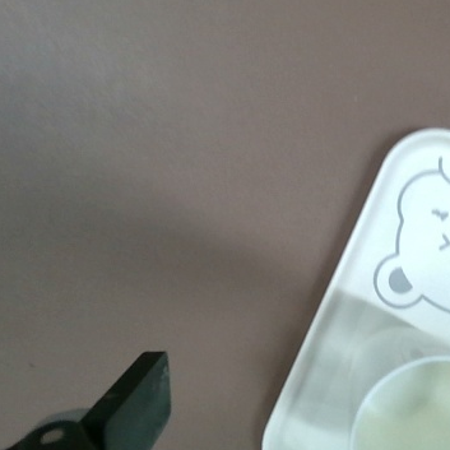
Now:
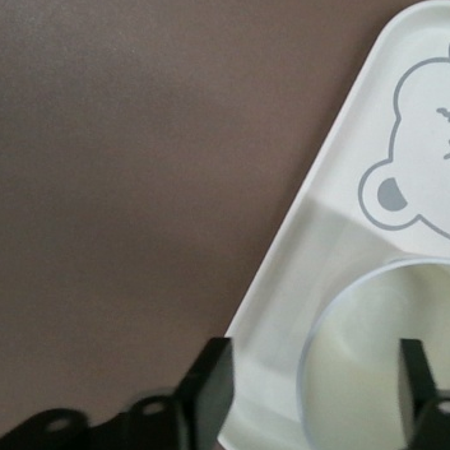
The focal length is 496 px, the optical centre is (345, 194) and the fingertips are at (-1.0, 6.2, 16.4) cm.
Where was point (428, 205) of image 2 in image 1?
[429, 287]
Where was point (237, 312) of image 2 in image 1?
[286, 383]
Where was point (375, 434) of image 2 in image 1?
out of view
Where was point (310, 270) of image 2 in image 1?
[339, 345]
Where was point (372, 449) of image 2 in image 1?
out of view
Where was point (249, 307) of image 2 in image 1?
[294, 379]
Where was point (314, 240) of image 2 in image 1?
[341, 321]
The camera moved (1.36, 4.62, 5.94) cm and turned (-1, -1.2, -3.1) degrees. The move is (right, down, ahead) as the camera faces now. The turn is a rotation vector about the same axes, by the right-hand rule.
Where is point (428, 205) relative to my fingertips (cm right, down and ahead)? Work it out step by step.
In image 1: (429, 287)
Lens distortion: small
Corrected for the turn = (429, 287) rotated by (1, 1.2, 3.1) degrees = (435, 283)
Disparity in y = 283 − 205 = 78 px
Pixels from centre = 283 − 194 = 89 px
Depth = (focal length × move down − pixels from centre × move ahead) ÷ disparity = (496 × 4.62 − 89 × 5.94) ÷ 78 = (2291.52 − 528.66) ÷ 78 = 1762.86 ÷ 78 = 22.6 cm
Right of the camera = (x − centre x) × depth ÷ focal length = (428 − 345) × 22.6 ÷ 496 = 3.8 cm
Down from the camera = (y − centre y) × depth ÷ focal length = (205 − 194) × 22.6 ÷ 496 = 0.5 cm
Offset = (right, down, depth) − fingertips = (3.8, 0.5, 22.6) − (-1.0, 6.2, 16.4) = (4.8, -5.7, 6.2) cm
Between the fingers? no
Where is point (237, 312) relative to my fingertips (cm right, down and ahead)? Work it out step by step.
In image 1: (286, 383)
Lens distortion: small
Corrected for the turn = (286, 383) rotated by (1, 1.2, 3.1) degrees = (287, 370)
Disparity in y = 370 − 312 = 58 px
Pixels from centre = 370 − 194 = 176 px
Depth = (focal length × move down − pixels from centre × move ahead) ÷ disparity = (496 × 4.62 − 176 × 5.94) ÷ 58 = (2291.52 − 1045.44) ÷ 58 = 1246.08 ÷ 58 = 21.5 cm
Right of the camera = (x − centre x) × depth ÷ focal length = (237 − 345) × 21.5 ÷ 496 = -4.7 cm
Down from the camera = (y − centre y) × depth ÷ focal length = (312 − 194) × 21.5 ÷ 496 = 5.1 cm
Offset = (right, down, depth) − fingertips = (-4.7, 5.1, 21.5) − (-1.0, 6.2, 16.4) = (-3.7, -1.1, 5.1) cm
Between the fingers? no
